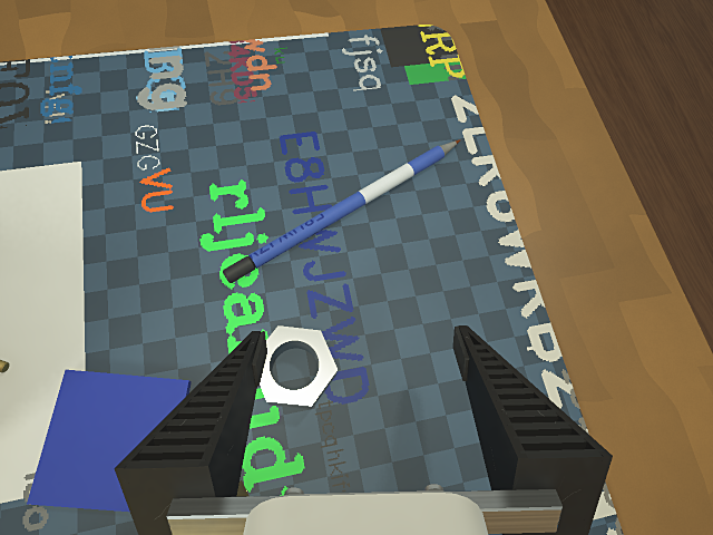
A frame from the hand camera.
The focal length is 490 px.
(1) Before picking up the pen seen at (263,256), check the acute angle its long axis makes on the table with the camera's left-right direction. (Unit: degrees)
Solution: 35
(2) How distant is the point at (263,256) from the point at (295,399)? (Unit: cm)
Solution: 7
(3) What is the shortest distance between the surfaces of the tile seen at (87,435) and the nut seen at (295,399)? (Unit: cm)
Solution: 3
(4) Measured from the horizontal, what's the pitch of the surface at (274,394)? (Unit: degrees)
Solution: 0
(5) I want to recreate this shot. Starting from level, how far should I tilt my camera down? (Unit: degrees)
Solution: 69
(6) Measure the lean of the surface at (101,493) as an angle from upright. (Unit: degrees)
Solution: 90
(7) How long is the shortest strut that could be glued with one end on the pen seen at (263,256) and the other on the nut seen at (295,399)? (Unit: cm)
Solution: 3
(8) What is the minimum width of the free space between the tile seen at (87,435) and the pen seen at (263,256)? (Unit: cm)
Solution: 5
